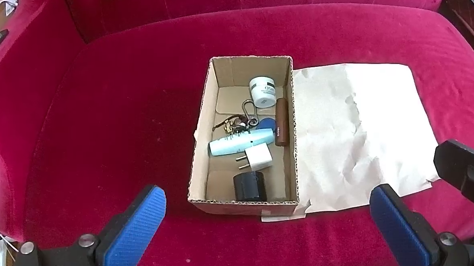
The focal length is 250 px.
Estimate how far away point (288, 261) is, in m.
0.244
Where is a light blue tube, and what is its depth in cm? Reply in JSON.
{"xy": [239, 142], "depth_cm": 30.8}
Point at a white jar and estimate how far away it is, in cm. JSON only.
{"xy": [262, 90], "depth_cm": 33.6}
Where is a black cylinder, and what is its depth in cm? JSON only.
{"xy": [249, 185], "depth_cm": 26.6}
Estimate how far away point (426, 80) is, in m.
0.396
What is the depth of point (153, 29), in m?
0.484
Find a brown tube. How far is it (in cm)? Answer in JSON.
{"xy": [281, 120], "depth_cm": 33.2}
